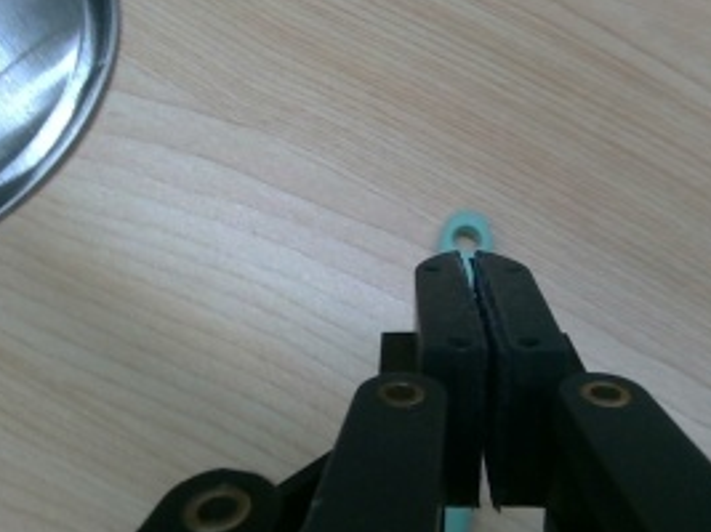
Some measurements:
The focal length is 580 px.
**Question:** Where in the image can you see a thin teal utensil?
**Answer:** (467, 227)

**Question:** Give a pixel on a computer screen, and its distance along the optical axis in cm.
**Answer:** Computer screen not visible

